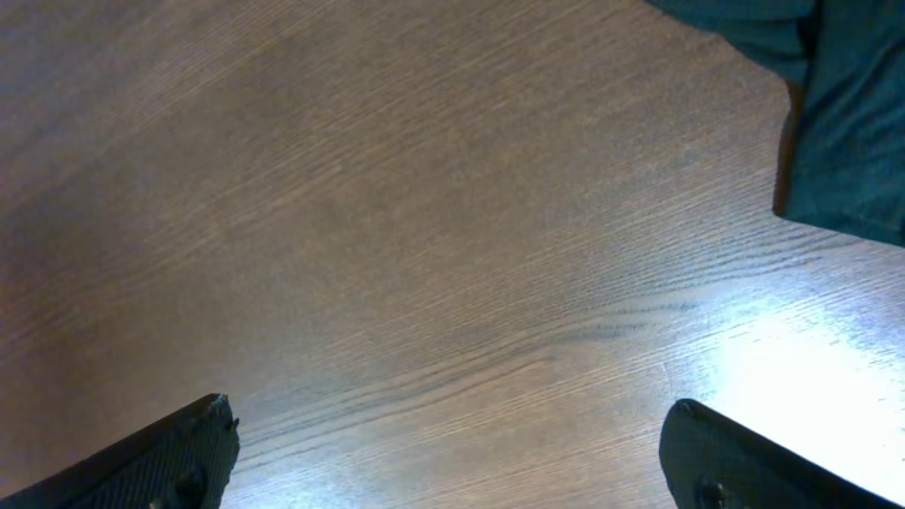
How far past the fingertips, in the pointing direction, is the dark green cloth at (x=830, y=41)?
19.6 cm
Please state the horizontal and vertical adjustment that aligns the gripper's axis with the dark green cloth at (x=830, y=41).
20.2 cm right and 7.3 cm up
